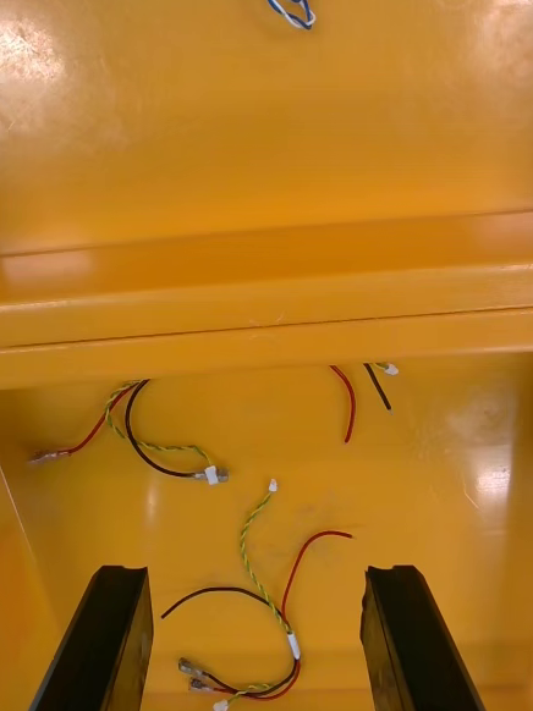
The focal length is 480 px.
Point (328, 624) is how far from the camera? Answer: 301 millimetres
Which has more distance from the camera: point (207, 269) or point (205, 227)? Answer: point (205, 227)
Is point (230, 171) at a shallower depth than point (132, 484)? Reply YES or NO. Answer: YES
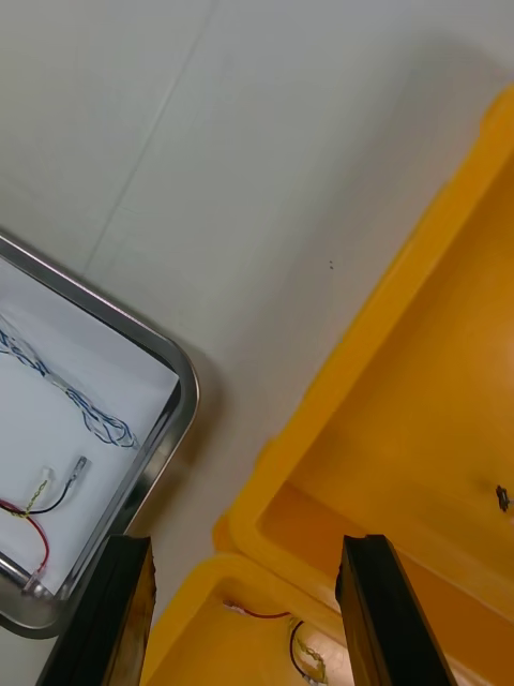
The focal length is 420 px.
Point (237, 136) is how far from the camera? Answer: 259 millimetres
Which has more distance from the camera: point (225, 411) or point (364, 339)? Answer: point (225, 411)
